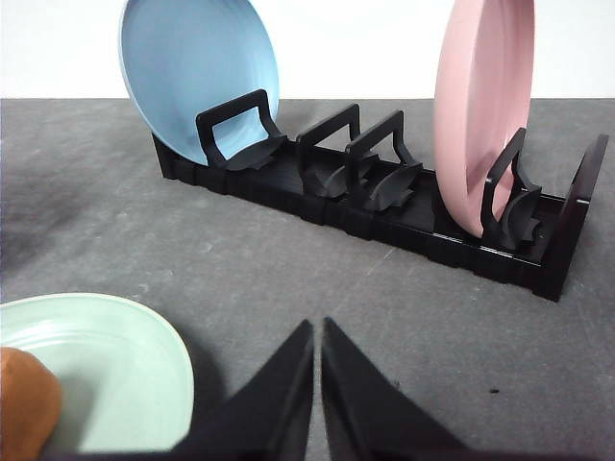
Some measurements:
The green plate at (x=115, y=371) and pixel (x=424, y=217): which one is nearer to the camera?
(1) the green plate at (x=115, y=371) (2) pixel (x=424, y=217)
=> (1) the green plate at (x=115, y=371)
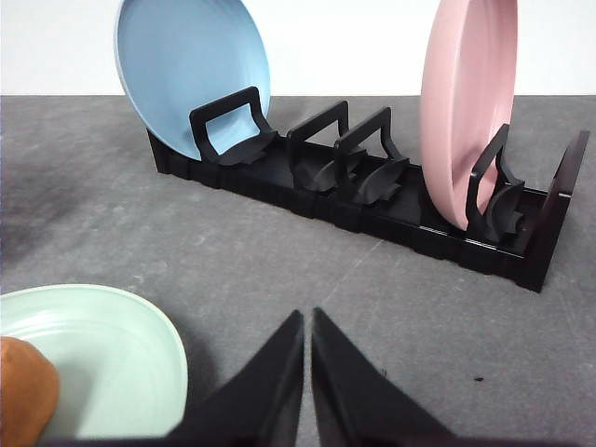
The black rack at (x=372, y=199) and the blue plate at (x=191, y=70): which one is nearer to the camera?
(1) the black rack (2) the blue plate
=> (1) the black rack
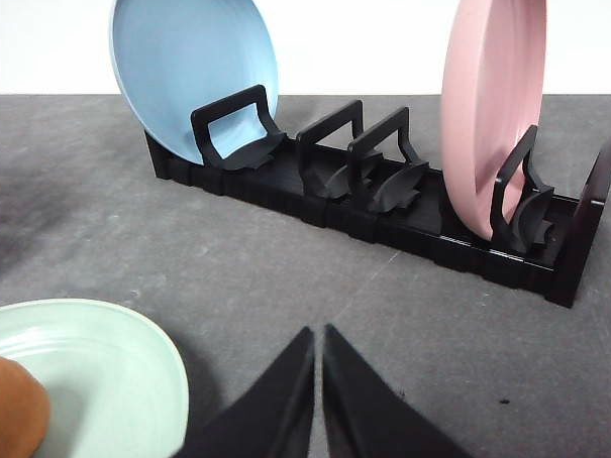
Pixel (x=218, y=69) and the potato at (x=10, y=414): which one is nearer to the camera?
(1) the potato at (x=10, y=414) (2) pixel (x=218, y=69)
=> (1) the potato at (x=10, y=414)
